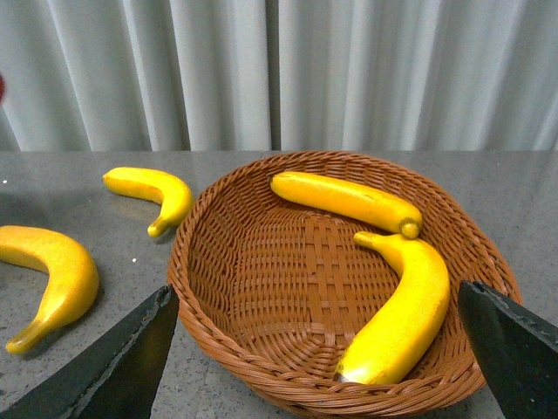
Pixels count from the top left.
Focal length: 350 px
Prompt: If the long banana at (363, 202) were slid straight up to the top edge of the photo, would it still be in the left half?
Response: no

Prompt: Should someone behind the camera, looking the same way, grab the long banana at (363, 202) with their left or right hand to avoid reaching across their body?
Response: right

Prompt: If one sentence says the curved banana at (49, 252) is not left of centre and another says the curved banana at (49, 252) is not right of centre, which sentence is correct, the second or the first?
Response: the second

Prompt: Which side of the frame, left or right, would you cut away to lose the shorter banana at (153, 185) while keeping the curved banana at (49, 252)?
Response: right

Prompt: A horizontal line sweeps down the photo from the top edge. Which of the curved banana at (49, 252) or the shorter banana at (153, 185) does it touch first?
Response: the shorter banana

